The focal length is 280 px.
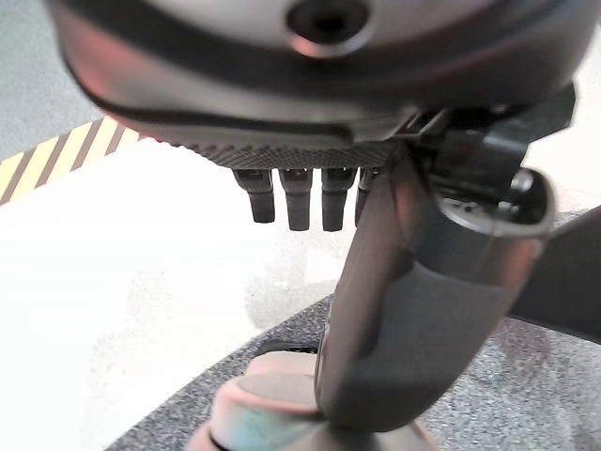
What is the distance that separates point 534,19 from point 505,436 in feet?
1.961

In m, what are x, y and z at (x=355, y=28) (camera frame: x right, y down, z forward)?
(0.006, -0.032, 0.043)

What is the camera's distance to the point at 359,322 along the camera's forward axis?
67 mm

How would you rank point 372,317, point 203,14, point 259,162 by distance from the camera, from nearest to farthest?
1. point 203,14
2. point 372,317
3. point 259,162

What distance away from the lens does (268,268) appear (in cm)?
48.1

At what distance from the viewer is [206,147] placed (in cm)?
7.3

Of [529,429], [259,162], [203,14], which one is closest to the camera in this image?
[203,14]

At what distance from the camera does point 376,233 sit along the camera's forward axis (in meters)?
0.063

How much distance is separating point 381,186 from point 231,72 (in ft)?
0.123

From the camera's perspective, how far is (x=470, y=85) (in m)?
0.048

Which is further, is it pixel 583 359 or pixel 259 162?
pixel 583 359

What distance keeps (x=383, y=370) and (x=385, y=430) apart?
0.034m

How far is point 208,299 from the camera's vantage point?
1.520ft

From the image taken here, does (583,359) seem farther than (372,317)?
Yes

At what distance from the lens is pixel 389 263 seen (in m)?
0.058

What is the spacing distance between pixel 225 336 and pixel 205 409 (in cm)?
9.9

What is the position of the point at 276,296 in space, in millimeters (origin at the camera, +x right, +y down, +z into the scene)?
(-64, 96, 471)

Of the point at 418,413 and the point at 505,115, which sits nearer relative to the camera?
the point at 505,115

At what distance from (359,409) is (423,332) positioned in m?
0.037

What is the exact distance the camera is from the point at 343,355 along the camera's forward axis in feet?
0.244

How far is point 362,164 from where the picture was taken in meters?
0.089

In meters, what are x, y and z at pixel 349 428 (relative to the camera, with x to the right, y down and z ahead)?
(0.011, 0.061, 0.092)

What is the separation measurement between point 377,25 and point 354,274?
4.9 centimetres
